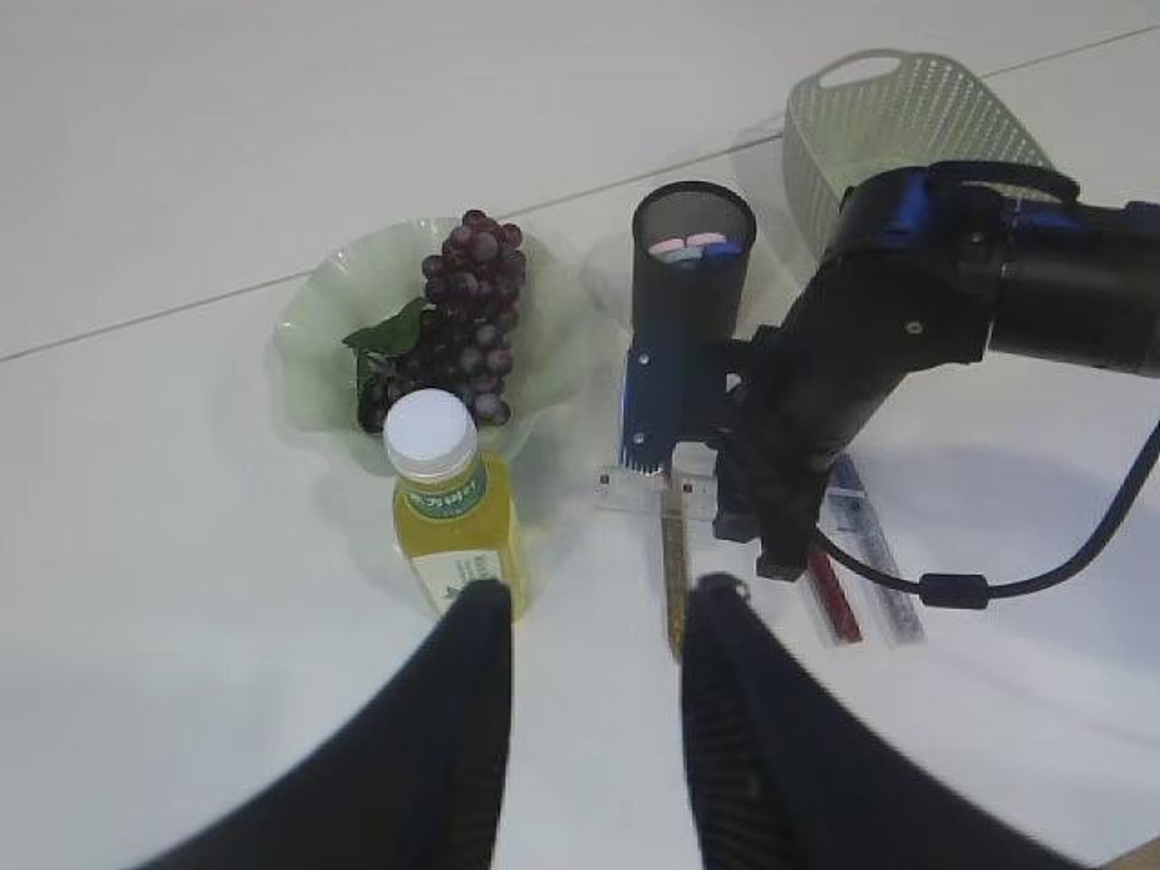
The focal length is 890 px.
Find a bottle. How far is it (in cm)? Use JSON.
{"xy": [457, 526], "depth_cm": 44.1}
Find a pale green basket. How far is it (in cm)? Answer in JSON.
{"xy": [919, 113], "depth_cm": 72.7}
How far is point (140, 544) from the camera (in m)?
0.595
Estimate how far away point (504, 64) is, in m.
0.849
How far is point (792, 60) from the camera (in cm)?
83.8
